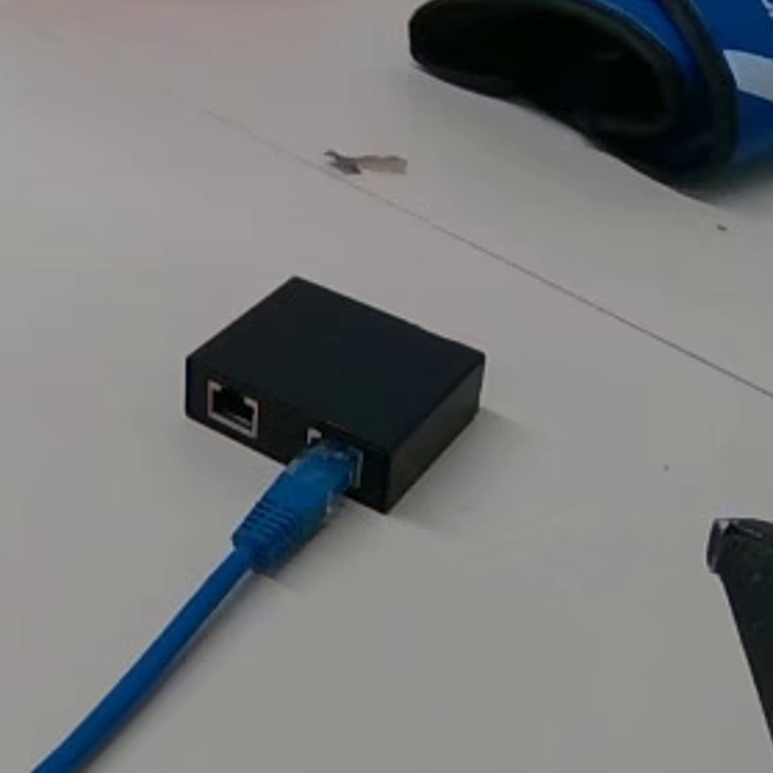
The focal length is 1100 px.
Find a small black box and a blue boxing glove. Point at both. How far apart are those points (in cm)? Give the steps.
Small black box: at (311, 367), depth ≈ 24.7 cm
Blue boxing glove: at (699, 20), depth ≈ 32.7 cm
Gap in the image plane ≈ 16.6 cm
Depth gap = 32.7 − 24.7 = 8.0 cm
Total distance = √(gap in the image plane² + depth gap²) = √(16.6² + 8.0²) = 18.4 cm
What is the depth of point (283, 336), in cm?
25.6
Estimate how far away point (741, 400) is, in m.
0.271
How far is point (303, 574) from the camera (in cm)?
22.3
